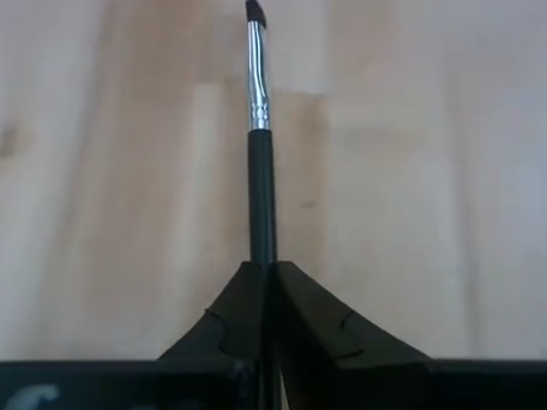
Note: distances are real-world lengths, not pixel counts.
The straight-line distance between point (400, 12) and point (194, 365) is 0.139m.
Of point (385, 353) and point (439, 383), the camera is farther from point (385, 353).
The z-distance from the camera to point (260, 326) is 0.071m.
